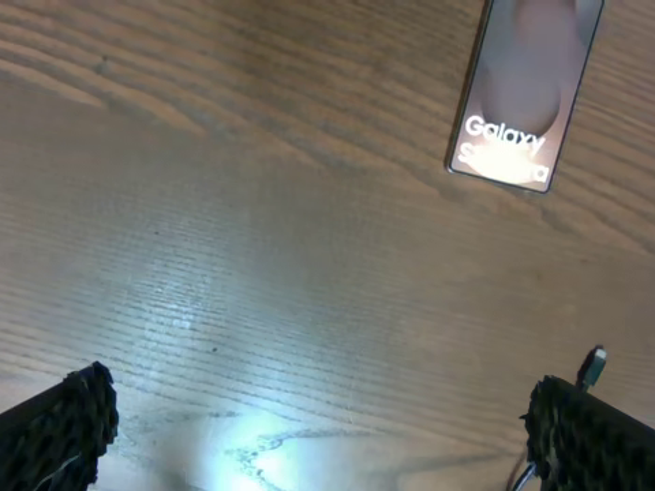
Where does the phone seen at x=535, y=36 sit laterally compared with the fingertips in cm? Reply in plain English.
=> 14.0 cm right, more or less.
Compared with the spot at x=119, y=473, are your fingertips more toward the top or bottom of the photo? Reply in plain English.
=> The fingertips are closer to the top edge than the spot at x=119, y=473.
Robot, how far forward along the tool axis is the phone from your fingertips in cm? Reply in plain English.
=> About 24.8 cm along the axis.
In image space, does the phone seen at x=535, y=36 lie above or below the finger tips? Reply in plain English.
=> The phone seen at x=535, y=36 appears above the finger tips in the frame.
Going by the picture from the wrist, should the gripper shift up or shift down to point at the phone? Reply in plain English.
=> Up from the camera's view.
